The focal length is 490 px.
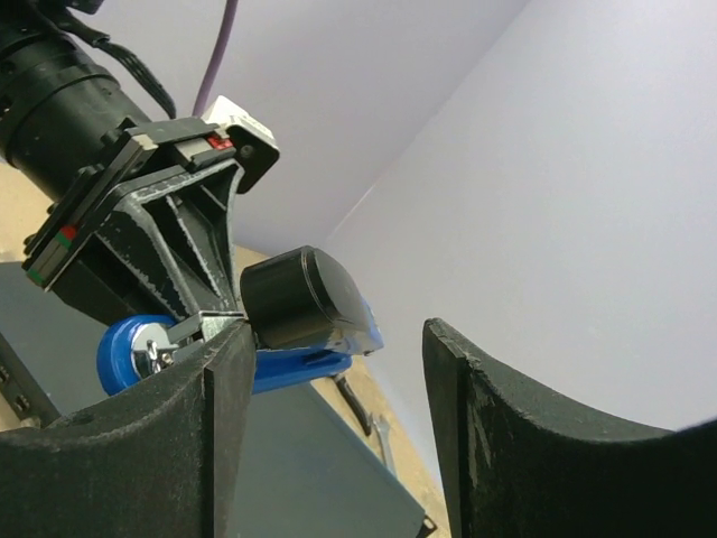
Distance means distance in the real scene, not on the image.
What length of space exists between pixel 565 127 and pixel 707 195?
0.729 ft

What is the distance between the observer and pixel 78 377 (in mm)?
383

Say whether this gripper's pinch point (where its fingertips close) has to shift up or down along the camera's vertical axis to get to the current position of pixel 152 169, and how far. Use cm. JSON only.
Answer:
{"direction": "up", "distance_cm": 5.9}

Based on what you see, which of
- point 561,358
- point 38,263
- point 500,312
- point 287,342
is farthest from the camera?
point 500,312

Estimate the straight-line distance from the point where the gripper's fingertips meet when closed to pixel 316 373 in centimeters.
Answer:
10.7

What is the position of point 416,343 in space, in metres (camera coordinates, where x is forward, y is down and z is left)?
(0.813, 0.124, -0.095)

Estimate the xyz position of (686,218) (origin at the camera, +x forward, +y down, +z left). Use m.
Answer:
(0.611, -0.063, -0.406)

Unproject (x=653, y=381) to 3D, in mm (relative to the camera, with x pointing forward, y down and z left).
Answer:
(585, 134, -352)

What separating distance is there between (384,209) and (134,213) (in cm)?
78.8

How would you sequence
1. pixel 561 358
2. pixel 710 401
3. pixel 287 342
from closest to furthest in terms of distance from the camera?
pixel 287 342 → pixel 710 401 → pixel 561 358

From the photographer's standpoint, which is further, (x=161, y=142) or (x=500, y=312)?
(x=500, y=312)

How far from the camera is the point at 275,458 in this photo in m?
0.460

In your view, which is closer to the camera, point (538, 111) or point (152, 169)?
point (152, 169)

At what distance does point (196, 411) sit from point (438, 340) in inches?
2.47

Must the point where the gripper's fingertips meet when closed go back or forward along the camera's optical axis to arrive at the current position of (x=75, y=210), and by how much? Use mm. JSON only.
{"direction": "forward", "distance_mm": 27}

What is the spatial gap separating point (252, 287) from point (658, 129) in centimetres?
69.9

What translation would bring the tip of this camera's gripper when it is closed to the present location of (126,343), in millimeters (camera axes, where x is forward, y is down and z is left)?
(11, 7, 72)

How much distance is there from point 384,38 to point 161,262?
718 millimetres

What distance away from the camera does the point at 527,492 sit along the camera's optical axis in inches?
2.63

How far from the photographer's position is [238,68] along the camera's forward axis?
0.703m

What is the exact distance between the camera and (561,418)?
2.86 inches

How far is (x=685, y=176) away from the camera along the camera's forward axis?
624 mm

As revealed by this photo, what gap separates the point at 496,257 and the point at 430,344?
0.656 m

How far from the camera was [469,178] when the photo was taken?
2.735ft

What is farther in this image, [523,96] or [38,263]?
[523,96]

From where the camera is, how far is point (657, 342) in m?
0.594

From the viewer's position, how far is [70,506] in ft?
0.175
